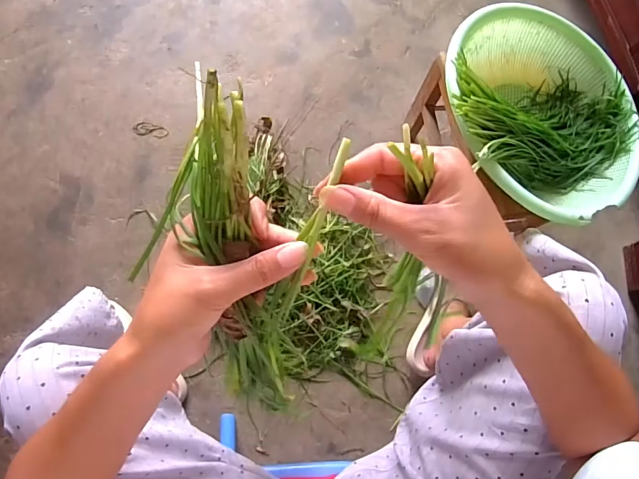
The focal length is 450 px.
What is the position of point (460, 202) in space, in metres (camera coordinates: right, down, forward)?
(0.078, -0.019, 0.236)

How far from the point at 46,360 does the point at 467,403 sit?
0.43m

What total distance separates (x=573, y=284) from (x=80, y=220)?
87.8 cm

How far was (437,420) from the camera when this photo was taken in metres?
0.48

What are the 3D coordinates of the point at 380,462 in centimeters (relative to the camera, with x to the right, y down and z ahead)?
(8.8, 29.5, 53.5)

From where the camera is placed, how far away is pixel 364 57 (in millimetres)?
946

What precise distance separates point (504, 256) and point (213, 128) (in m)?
0.17

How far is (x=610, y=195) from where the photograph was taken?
0.51 m

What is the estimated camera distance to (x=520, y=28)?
58.8 centimetres

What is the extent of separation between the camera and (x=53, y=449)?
256 millimetres

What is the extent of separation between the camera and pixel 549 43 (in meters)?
0.60

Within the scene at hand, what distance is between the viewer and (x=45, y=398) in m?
0.32

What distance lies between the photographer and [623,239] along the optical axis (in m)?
0.93

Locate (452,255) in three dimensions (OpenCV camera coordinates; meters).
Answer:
(0.072, 0.009, 0.233)

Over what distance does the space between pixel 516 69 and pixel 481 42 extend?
98 millimetres

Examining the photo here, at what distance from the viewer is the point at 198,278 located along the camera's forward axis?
24.7cm
